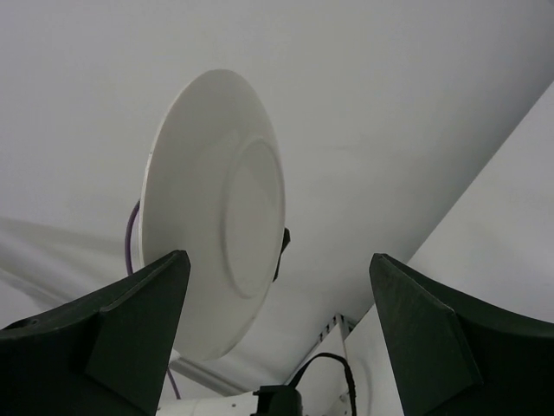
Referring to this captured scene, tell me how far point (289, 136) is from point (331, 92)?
125 millimetres

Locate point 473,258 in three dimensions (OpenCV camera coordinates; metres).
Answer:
(0.296, 0.072, 0.525)

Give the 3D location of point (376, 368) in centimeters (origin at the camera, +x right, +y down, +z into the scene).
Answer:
(16.3, 27.2, 58.9)

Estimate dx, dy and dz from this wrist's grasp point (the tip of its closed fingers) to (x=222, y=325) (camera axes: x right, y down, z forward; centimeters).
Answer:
(-3.5, 4.8, 6.1)

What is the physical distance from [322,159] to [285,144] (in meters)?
0.088

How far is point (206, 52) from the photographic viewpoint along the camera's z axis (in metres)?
0.697

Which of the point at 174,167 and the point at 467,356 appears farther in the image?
the point at 174,167

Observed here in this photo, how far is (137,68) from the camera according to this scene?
715mm

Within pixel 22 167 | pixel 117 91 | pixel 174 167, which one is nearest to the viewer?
pixel 174 167

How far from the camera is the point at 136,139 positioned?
76.2 cm

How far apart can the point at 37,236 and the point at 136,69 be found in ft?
1.637

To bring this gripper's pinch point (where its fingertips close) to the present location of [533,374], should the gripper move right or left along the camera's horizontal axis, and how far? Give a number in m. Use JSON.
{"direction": "right", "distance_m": 0.042}

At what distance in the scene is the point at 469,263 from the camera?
0.527m

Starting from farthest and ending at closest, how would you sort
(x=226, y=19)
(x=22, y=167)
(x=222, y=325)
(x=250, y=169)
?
(x=22, y=167), (x=226, y=19), (x=250, y=169), (x=222, y=325)

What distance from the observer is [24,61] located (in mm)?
727

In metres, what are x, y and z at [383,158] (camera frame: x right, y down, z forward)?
(0.217, -0.117, 0.739)

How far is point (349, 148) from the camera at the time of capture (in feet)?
2.421

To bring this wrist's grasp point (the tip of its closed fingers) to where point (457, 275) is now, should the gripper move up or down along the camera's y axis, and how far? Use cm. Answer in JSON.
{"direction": "down", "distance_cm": 7.8}

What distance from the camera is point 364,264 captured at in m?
0.819

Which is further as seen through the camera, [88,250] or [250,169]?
[88,250]

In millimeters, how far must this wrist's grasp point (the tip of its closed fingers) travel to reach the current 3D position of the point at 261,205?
110

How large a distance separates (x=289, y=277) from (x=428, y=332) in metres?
0.766

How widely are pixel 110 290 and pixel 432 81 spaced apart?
29.24 inches

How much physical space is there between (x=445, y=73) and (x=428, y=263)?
38.1 centimetres

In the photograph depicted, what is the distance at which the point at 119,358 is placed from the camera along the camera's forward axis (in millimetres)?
86

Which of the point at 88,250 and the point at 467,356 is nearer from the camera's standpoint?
the point at 467,356

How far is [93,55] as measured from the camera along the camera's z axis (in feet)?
2.340
